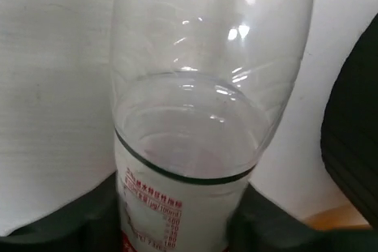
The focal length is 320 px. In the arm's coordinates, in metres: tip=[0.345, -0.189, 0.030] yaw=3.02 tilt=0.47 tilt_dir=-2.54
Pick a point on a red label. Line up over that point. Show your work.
Red label: at (188, 182)
Spot straight below the gripper: (167, 152)
Gap right in the image ~ -0.014 m (measured parallel to the ground, though from here the point appears right of the landing spot)
Gap up in the image ~ 0.040 m (measured parallel to the ground, though from here the point appears below the landing spot)
Image right, in the arm's axes = (cos(yaw), sin(yaw)) = (cos(3.02), sin(3.02)) = (-0.993, 0.121)
Image up, in the arm's axes = (-sin(yaw), cos(yaw)) = (-0.121, -0.993)
Move = gap right * image right + gap up * image up = -0.014 * (-0.993, 0.121) + 0.040 * (-0.121, -0.993) = (0.009, -0.041) m
New position = tip + move = (0.345, -0.189) + (0.009, -0.041) = (0.354, -0.230) m
Length of the move = sqrt(0.009**2 + (-0.041)**2) = 0.042 m
Lined up before the move (within 0.02 m)? 0.042 >= 0.02, so no
